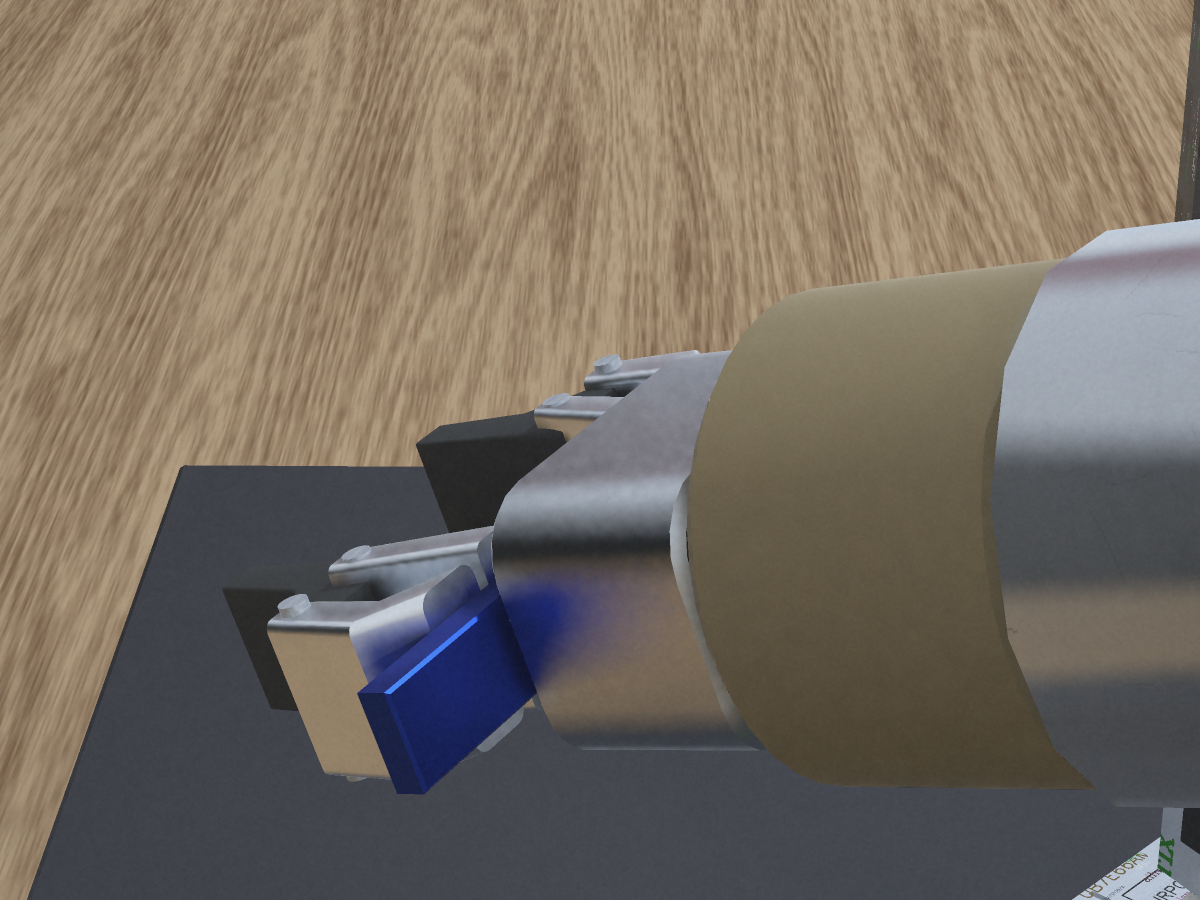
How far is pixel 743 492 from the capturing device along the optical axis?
0.365m

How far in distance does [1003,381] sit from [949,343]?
0.049 ft

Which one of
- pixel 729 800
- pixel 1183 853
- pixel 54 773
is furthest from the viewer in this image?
pixel 54 773

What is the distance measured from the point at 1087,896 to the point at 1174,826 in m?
0.094

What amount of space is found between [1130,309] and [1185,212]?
5.081ft

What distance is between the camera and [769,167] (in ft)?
10.700

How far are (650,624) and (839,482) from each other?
0.127 ft

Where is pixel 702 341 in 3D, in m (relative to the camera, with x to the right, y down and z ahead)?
(0.101, -0.107, 2.789)

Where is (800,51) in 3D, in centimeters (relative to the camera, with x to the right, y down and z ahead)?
(26.1, -51.8, 367.7)

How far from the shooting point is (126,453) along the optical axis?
2551 mm

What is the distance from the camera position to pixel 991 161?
3.280 m

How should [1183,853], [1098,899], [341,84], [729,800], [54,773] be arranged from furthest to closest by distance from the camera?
[341,84] > [54,773] > [729,800] > [1098,899] > [1183,853]

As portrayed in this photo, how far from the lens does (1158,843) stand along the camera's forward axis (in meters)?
0.743

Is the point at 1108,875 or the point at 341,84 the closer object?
the point at 1108,875

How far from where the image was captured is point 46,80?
356.6 centimetres

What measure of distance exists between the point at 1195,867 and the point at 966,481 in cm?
31.0

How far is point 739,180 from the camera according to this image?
10.567 ft

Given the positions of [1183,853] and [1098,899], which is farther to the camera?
[1098,899]

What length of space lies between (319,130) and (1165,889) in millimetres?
2749

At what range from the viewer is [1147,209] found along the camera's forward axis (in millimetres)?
3132

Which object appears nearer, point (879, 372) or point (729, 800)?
point (879, 372)

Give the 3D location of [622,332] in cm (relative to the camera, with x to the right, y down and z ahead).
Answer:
(2.2, -11.7, 281.0)

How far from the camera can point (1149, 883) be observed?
0.726 meters
